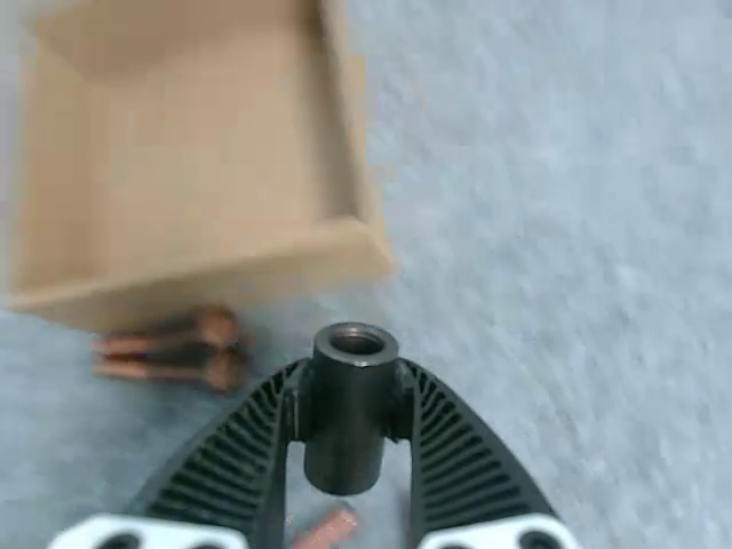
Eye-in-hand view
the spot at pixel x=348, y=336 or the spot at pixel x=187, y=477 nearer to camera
the spot at pixel x=187, y=477
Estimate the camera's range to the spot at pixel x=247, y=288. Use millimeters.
219 mm
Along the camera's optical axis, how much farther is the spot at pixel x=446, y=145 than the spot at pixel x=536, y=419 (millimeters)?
41 mm
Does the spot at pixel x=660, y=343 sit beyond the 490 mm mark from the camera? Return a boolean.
false
